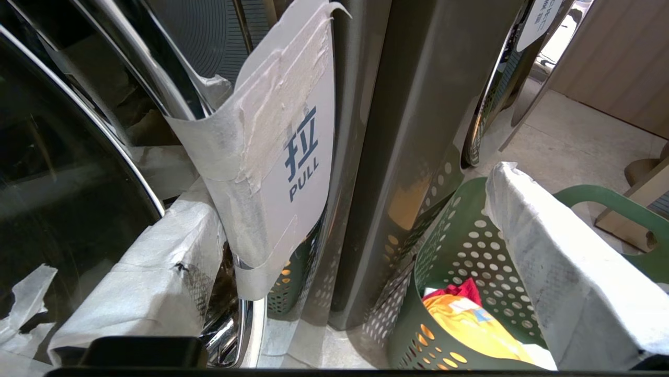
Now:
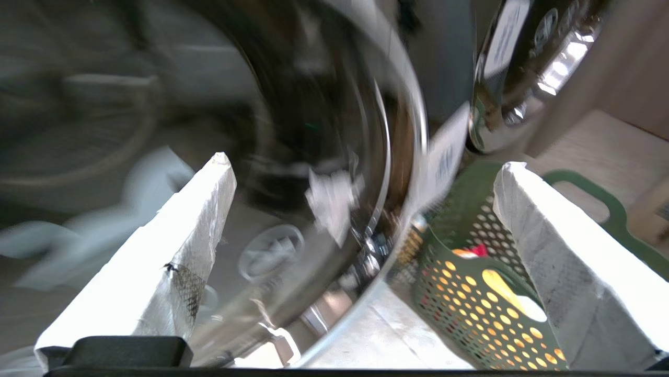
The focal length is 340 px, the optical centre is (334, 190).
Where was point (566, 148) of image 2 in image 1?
[530, 136]
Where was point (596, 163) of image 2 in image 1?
[562, 151]
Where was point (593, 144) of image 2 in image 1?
[554, 129]
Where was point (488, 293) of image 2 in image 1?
out of view
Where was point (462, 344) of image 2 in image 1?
out of view
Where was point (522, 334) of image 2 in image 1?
out of view
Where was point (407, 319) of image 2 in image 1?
out of view
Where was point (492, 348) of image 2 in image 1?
out of view
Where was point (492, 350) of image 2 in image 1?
out of view
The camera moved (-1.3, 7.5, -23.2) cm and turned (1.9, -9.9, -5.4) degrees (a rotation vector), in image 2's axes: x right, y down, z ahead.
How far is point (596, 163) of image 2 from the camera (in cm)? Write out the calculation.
In image 1: (562, 151)
Lens distortion: small
With the camera's turn undone = (562, 151) rotated by (-1.9, 9.9, 5.4) degrees = (661, 185)
Disparity in x = 661 - 596 = 65 px
Pixels from centre = 661 - 334 = 327 px
Depth = (focal length * move right - pixels from centre * move ahead) / disparity = (340 * (-1.3) - 327 * (-23.2)) / 65 = (-442 - (-7586.4)) / 65 = 7144.4 / 65 = 109.9 cm
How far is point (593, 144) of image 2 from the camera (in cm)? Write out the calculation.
In image 1: (554, 129)
Lens distortion: small
With the camera's turn undone = (554, 129) rotated by (-1.9, 9.9, 5.4) degrees = (653, 159)
Disparity in x = 653 - 593 = 60 px
Pixels from centre = 653 - 334 = 319 px
Depth = (focal length * move right - pixels from centre * move ahead) / disparity = (340 * (-1.3) - 319 * (-23.2)) / 60 = (-442 - (-7400.8)) / 60 = 6958.8 / 60 = 116.0 cm
